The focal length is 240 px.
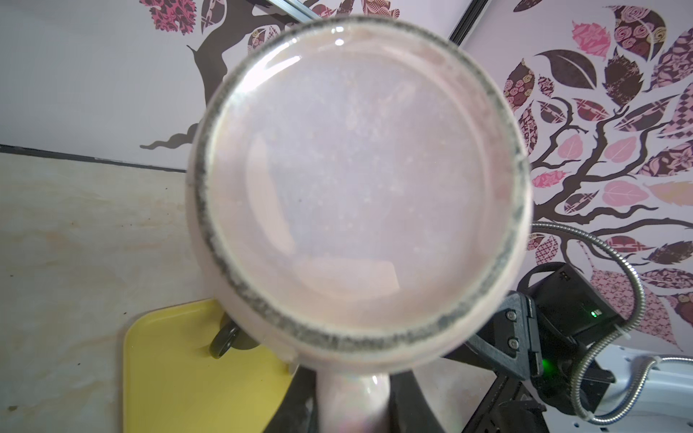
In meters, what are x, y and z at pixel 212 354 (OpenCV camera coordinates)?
(-0.178, 0.178, 0.310)

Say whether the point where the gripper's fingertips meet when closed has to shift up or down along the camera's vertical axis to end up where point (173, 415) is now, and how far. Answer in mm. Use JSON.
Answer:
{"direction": "down", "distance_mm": 182}

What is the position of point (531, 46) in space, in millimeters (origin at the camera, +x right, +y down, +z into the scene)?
(501, -414, 669)

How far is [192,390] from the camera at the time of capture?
312mm

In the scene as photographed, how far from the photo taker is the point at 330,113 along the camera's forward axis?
0.061 m

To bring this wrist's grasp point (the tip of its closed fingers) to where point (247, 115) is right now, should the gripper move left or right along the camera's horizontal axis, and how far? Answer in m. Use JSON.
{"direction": "left", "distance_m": 0.024}

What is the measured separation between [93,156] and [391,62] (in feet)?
2.339

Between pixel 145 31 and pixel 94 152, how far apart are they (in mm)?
259

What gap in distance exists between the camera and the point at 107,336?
31.0 cm

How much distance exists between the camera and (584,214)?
584 millimetres

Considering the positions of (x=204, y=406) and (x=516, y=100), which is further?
(x=516, y=100)

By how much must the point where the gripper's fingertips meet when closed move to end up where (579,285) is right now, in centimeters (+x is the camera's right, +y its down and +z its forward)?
(23.7, 2.6, 15.5)

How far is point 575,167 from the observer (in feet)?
1.962

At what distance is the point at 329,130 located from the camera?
61 millimetres

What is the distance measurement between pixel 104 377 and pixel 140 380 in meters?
0.036

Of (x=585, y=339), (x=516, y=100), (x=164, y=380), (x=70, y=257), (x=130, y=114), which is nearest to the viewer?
(x=585, y=339)

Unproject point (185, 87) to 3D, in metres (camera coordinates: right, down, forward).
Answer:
(-0.366, -0.246, 0.535)

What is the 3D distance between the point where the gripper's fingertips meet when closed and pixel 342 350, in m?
0.047

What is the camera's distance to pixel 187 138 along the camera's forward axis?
0.594 metres

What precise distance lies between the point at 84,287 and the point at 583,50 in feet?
3.532

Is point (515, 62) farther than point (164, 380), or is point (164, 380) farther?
point (515, 62)

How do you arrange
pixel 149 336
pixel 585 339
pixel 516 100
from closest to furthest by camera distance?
pixel 585 339
pixel 149 336
pixel 516 100

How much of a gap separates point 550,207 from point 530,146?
16.3 cm

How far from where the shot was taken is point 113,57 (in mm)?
447

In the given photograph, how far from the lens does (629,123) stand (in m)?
0.533

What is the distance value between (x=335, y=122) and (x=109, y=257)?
0.497m
